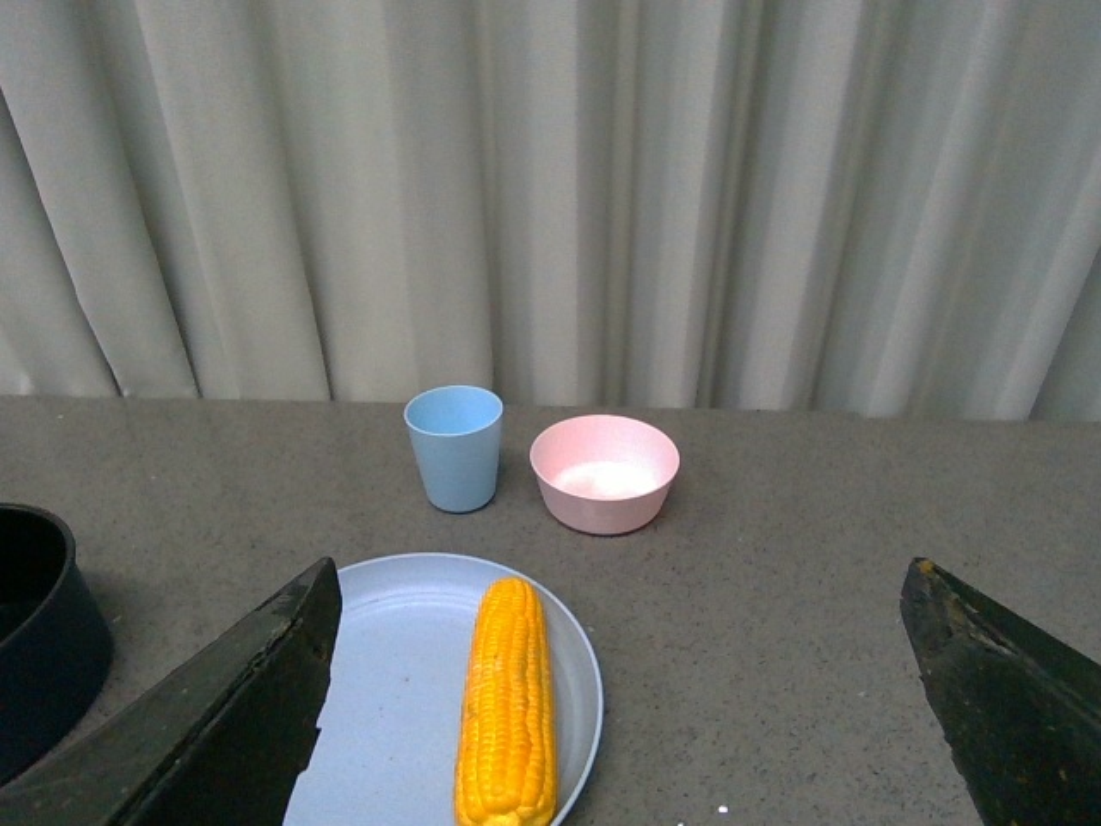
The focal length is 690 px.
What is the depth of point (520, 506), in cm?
55.9
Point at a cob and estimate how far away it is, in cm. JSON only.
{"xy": [506, 770], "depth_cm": 30.9}
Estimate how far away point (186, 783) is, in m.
0.065
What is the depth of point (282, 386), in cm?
70.9
